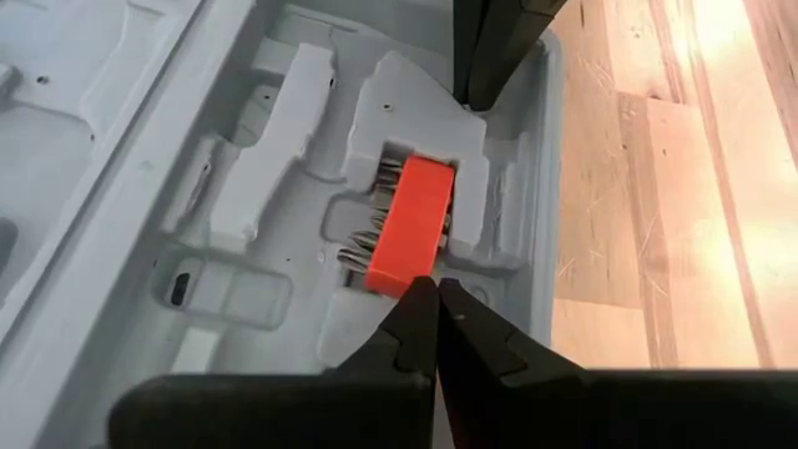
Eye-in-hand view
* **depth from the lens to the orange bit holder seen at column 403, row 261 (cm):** 11
